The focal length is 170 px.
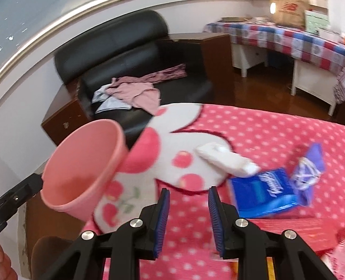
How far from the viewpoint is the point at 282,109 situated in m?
0.95

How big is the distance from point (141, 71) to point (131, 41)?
0.745ft

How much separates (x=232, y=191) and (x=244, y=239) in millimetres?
110

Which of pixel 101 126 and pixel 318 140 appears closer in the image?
pixel 318 140

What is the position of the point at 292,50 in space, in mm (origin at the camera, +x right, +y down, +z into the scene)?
(784, -633, 773)

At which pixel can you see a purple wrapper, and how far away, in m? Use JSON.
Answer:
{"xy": [310, 171], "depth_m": 0.144}

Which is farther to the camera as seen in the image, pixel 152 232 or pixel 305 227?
pixel 305 227

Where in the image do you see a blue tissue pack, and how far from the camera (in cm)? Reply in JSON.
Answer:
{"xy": [264, 195], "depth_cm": 14.7}

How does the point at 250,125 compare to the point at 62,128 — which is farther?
the point at 62,128

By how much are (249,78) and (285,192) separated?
1.50 m

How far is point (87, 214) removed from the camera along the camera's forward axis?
0.779 ft

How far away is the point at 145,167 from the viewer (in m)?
0.25

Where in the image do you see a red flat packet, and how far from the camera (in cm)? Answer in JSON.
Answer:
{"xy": [289, 225], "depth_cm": 11.2}

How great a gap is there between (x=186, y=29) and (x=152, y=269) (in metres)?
1.62

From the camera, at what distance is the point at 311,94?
96.4cm

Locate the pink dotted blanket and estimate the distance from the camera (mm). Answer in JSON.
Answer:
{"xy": [281, 144], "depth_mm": 210}

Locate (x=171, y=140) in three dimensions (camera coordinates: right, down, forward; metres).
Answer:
(-0.002, 0.002, 0.274)

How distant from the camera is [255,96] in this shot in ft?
3.71

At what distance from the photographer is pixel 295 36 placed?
2.239 feet

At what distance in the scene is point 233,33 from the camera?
44.23 inches

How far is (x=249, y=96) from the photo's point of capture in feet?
3.75
